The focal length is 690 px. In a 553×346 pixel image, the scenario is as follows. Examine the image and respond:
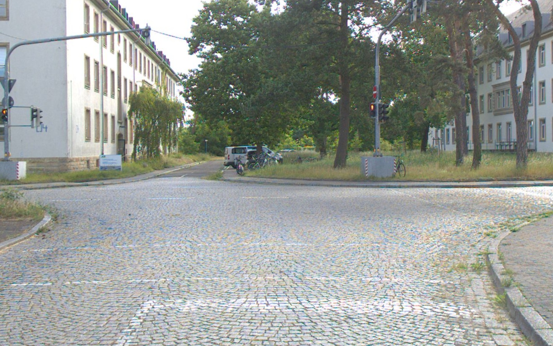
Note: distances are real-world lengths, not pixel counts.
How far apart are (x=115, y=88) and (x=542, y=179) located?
124 feet

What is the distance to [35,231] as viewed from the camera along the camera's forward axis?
527 inches

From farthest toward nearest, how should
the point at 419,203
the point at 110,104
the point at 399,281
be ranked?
the point at 110,104 → the point at 419,203 → the point at 399,281

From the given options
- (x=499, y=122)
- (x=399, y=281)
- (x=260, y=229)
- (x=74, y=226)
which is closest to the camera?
(x=399, y=281)

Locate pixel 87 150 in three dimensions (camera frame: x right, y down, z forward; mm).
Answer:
(-12931, -1451, 47807)

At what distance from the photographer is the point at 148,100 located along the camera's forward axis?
202 ft

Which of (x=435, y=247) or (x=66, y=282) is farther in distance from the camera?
(x=435, y=247)

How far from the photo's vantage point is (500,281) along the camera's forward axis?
26.9 feet

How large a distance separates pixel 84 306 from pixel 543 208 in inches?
569

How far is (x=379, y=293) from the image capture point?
295 inches

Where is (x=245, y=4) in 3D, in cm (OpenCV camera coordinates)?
(-240, -1243, 5314)

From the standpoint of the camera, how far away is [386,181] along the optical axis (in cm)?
3092

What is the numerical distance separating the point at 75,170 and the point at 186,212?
29080mm

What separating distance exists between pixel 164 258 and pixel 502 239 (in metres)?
5.52

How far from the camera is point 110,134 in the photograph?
55.7 meters

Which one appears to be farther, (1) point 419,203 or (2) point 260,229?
(1) point 419,203

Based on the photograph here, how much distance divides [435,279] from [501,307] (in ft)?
4.92

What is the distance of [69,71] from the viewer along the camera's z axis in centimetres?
4289

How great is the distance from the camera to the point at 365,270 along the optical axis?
8892 millimetres

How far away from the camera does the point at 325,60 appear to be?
36066 mm

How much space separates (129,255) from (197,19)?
4599 cm

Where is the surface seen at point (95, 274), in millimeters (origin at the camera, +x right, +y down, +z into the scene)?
(-2278, 1223, 8843)
